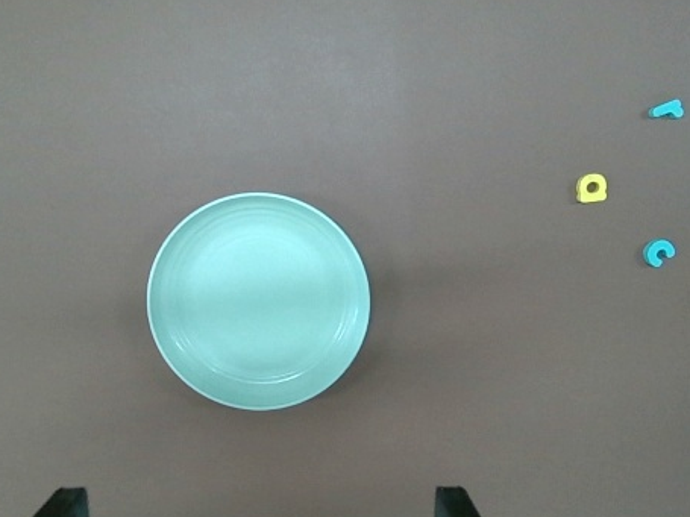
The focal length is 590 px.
- Does the surface at <266, 29> sit beyond the 1m mark from the camera?
- No
- Looking at this photo, what's the depth of the surface at <655, 111>? No need to be exact.
- About 0.54m
- What distance is there between the surface at <149, 502> and the surface at <266, 29>? No need to be exact.
- About 0.46m
